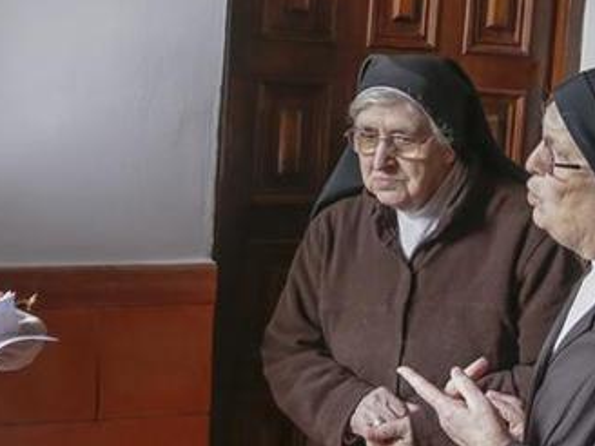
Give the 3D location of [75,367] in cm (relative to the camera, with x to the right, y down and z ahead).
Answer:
(-45, 29, 232)

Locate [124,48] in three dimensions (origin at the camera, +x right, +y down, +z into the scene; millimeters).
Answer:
(-354, -357, 2351)

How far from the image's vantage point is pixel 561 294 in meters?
2.17

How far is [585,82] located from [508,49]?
139cm

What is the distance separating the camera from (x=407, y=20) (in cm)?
280

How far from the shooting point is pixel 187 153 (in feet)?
8.03

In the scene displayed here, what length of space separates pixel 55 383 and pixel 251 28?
0.91 metres

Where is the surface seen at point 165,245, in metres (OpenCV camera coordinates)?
(-0.28, 0.05, 2.44)

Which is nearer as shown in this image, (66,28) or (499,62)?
(66,28)

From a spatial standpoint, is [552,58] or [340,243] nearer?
[340,243]

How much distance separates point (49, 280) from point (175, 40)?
1.84 ft

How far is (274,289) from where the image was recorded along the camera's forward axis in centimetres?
274

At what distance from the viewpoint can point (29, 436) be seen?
7.53ft

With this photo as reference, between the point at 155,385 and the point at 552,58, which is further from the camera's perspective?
the point at 552,58

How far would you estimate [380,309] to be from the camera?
2.23 metres

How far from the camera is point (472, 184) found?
226 cm

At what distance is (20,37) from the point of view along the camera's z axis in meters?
2.24

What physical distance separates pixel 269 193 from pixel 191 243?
0.99 feet

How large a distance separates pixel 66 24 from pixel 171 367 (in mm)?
737

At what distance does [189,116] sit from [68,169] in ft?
0.94

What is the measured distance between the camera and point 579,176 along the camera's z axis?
1.57 m
